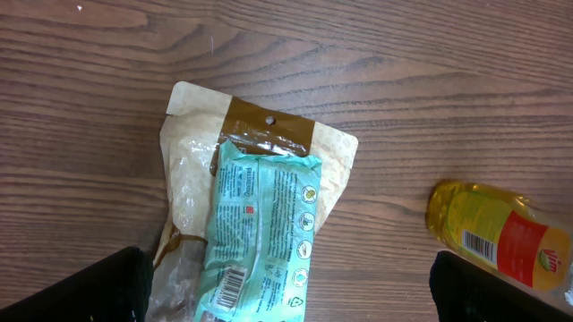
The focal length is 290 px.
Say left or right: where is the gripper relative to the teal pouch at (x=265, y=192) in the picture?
Right
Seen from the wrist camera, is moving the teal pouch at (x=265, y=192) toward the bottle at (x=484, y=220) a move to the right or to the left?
Right
